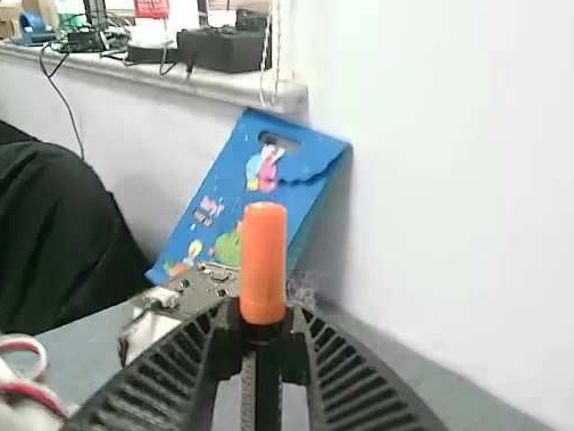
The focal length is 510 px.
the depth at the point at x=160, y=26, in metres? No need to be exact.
0.99
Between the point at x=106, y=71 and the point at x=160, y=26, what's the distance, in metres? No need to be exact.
0.14
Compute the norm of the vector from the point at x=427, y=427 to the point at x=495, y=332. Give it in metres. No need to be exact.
0.48
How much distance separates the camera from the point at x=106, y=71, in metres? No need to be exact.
1.02
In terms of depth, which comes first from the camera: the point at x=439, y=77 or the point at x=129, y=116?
point at x=439, y=77
